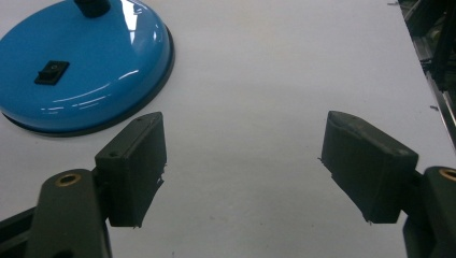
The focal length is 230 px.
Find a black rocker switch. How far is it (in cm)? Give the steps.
Position in the image: (52, 73)
Edge pixels: (41, 84), (62, 61)
Apparent span = sqrt((62 - 41)**2 + (84 - 61)**2) = 31 px
Real span ~ 2.1 cm
Depth = focal length * real span / apparent span = 230 * 2.1 / 31 = 15.6 cm
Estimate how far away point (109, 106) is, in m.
0.157
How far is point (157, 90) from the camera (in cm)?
17.8
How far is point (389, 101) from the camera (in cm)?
16.7
